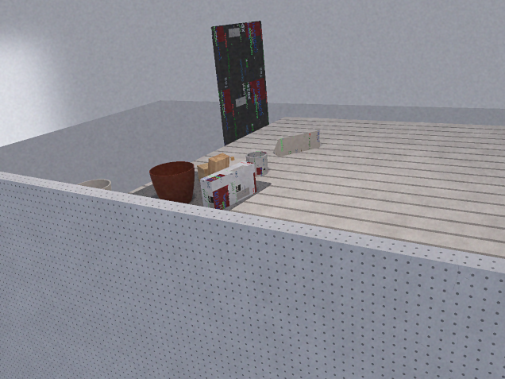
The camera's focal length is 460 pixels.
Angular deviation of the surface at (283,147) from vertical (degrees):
0 deg
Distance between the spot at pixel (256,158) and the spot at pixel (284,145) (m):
0.18 m
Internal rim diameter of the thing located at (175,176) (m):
0.09 m
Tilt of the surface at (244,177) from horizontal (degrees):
90 deg
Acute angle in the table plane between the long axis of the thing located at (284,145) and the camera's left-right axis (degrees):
26 deg
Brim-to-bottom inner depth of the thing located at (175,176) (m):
0.07 m
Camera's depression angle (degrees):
21 deg
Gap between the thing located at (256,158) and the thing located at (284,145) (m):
0.11 m
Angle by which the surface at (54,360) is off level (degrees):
90 deg
